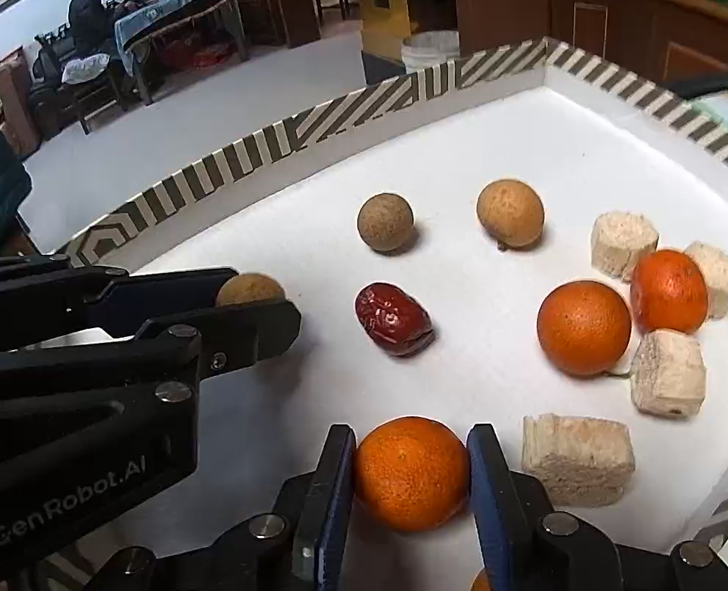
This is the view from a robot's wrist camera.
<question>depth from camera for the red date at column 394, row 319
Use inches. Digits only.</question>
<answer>5.8</answer>
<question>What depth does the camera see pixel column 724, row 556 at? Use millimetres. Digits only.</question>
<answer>89</answer>
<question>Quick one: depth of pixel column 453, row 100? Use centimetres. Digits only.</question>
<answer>24.3</answer>
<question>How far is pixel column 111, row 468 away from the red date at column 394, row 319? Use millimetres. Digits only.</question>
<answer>101</answer>
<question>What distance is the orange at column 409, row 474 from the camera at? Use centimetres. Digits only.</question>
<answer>10.4</answer>
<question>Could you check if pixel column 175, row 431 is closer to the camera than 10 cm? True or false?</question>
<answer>True.</answer>
